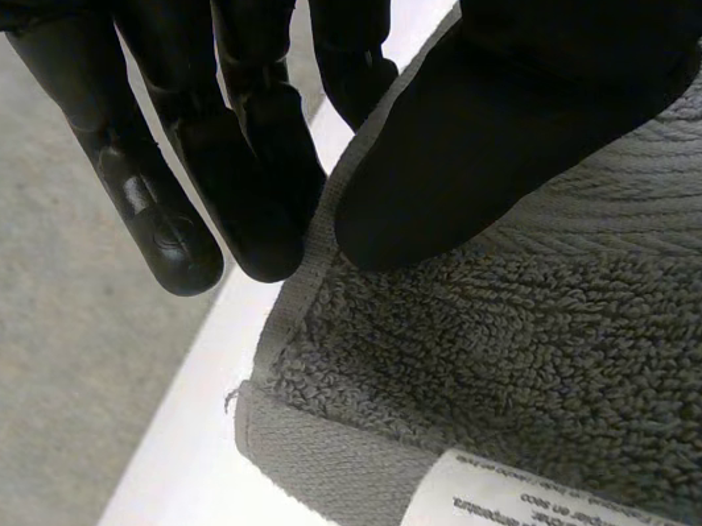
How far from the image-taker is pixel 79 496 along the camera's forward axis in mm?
483

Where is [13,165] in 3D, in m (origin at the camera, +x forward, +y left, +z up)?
(0.458, 0.306, 0.089)

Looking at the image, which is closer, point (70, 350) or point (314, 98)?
point (70, 350)

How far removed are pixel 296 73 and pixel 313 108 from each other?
4.3cm

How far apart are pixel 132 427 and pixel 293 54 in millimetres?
438

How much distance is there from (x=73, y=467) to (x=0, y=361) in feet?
0.404

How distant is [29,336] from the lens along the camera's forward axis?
18.24 inches

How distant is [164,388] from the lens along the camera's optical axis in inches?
20.52

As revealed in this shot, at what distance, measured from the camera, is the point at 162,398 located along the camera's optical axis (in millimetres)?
520

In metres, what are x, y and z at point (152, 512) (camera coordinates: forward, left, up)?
(0.403, 0.162, -0.203)

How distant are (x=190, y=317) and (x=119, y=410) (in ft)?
0.382

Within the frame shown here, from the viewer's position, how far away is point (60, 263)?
0.476 m

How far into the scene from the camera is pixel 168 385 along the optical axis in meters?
0.523

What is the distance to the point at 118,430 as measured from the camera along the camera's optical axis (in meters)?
0.500

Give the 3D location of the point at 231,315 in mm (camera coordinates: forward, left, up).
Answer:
(478, 112, -50)

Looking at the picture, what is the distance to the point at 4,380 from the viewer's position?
45.3cm

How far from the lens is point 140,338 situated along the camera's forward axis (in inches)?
20.10

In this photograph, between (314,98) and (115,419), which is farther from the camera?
(314,98)

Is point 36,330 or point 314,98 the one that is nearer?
point 36,330

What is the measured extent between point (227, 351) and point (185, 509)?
0.432 feet

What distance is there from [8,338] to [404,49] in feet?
1.441
